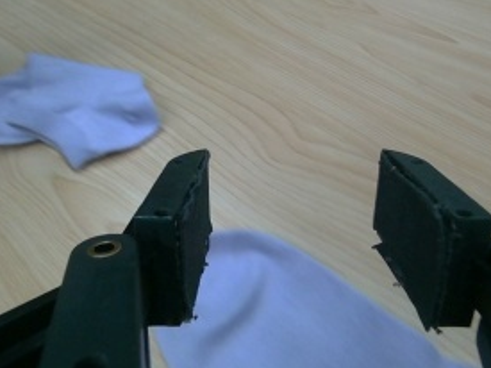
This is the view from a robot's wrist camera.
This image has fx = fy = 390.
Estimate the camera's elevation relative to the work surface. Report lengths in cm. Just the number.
19.0
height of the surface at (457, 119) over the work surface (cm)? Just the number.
0.0
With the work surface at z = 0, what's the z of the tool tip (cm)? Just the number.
9.8
